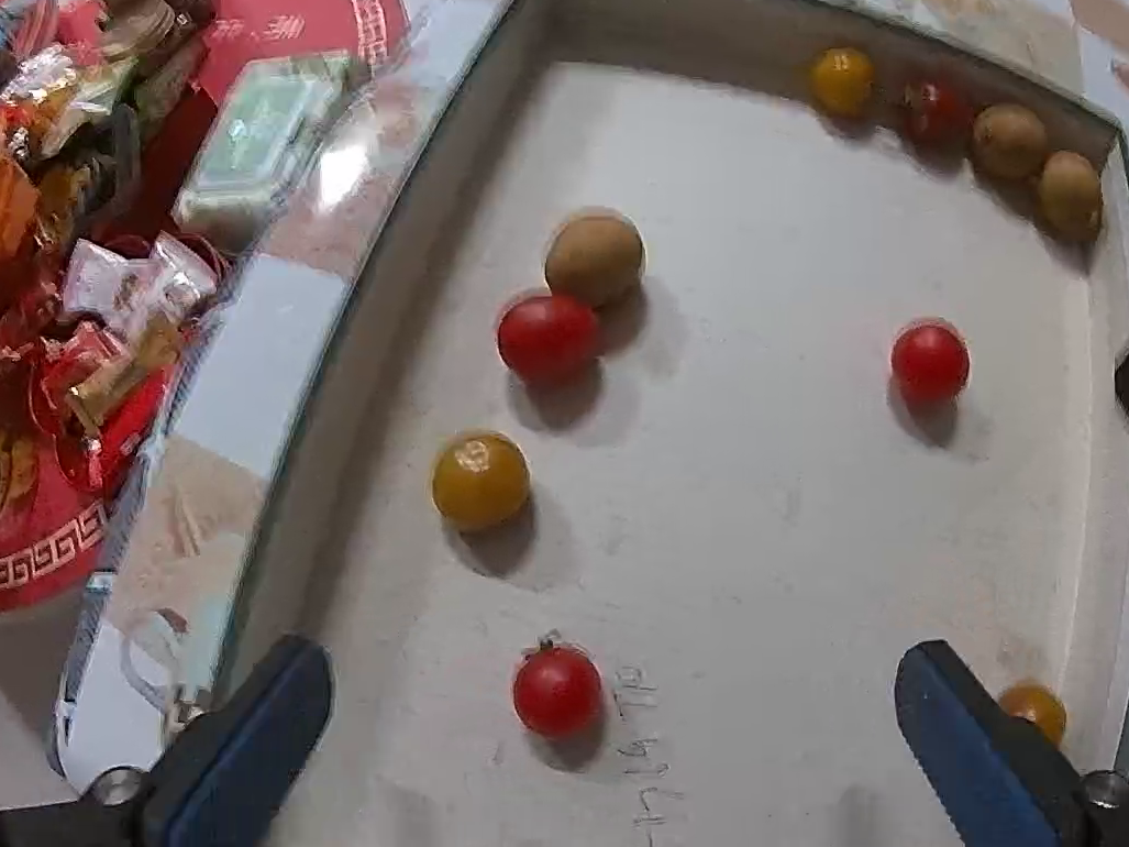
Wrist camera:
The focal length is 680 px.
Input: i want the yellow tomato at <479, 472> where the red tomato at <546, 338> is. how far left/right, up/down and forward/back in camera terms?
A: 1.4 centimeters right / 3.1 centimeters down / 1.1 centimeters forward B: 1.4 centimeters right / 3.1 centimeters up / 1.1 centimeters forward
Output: B
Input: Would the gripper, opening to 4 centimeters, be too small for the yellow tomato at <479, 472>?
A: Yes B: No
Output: B
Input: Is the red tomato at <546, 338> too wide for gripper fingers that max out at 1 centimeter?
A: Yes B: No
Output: A
